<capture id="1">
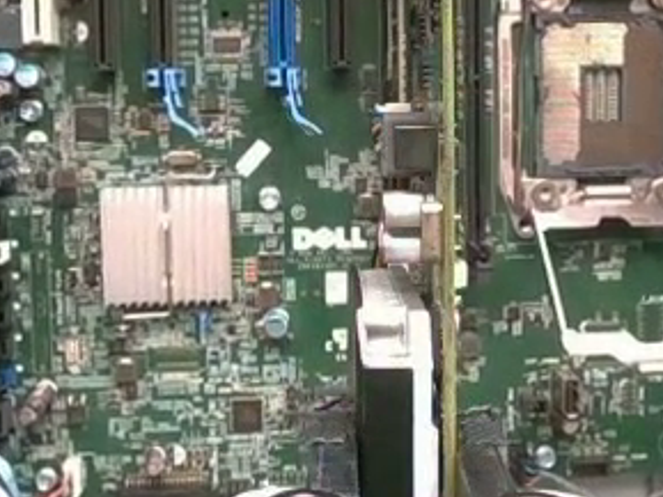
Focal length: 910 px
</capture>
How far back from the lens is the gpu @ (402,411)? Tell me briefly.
0.130m or so.
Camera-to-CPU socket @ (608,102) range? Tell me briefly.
Its depth is about 0.324m.
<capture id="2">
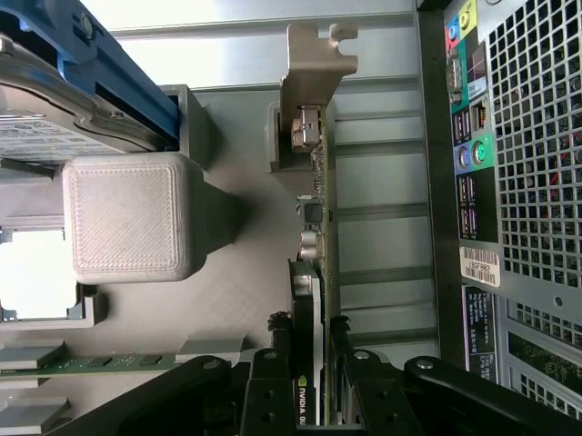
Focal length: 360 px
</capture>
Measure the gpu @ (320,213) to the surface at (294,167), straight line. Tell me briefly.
It comes to 0.071m.
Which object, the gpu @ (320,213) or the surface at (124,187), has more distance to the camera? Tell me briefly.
The gpu @ (320,213) is further.
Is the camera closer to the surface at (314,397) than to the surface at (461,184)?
yes
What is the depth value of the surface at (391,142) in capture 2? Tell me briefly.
0.224m from the camera.
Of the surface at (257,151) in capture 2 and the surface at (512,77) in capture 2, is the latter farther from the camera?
no
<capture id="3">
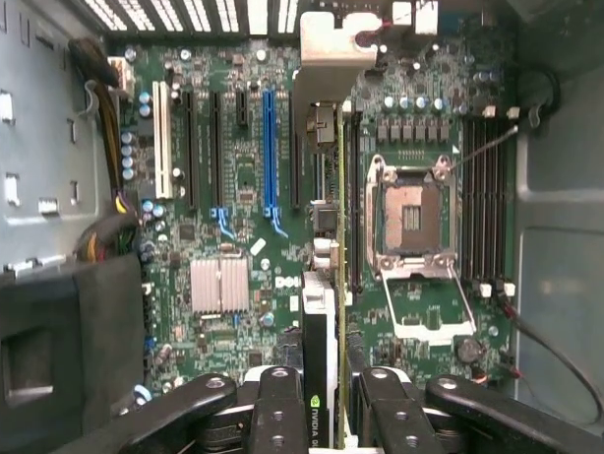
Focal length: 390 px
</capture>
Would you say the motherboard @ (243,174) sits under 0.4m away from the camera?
yes
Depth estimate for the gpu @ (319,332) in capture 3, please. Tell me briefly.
Maybe 0.128m.
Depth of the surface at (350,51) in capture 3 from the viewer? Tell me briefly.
Around 0.113m.
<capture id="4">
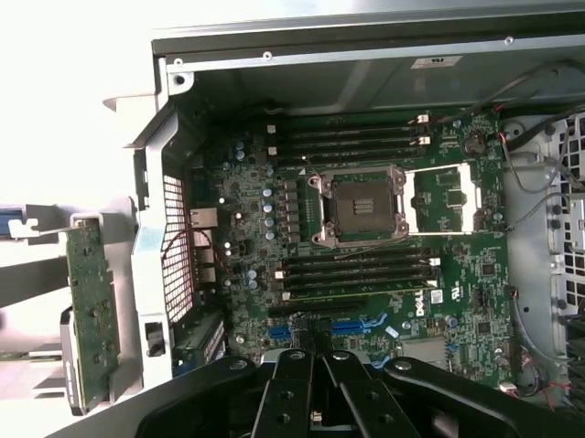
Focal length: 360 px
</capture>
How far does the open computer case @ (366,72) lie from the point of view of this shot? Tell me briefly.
It's 0.256m away.
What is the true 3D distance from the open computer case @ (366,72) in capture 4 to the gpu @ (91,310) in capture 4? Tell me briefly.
Around 0.294m, point to point.
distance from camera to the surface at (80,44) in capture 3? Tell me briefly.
Maybe 0.228m.
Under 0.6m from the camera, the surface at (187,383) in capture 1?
yes
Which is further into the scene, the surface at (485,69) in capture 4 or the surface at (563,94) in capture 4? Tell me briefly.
That would be the surface at (563,94) in capture 4.
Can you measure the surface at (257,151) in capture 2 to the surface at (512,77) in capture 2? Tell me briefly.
Approximately 0.134m.
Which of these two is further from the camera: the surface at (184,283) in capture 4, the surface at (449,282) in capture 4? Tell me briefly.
Probably the surface at (449,282) in capture 4.
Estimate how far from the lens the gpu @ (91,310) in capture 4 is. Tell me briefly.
Around 0.305m.
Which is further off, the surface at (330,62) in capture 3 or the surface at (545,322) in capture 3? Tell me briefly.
I'd go with the surface at (545,322) in capture 3.
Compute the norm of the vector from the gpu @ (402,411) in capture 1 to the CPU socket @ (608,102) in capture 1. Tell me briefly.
approx 0.228m
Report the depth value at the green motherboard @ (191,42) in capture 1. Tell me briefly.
About 0.313m from the camera.
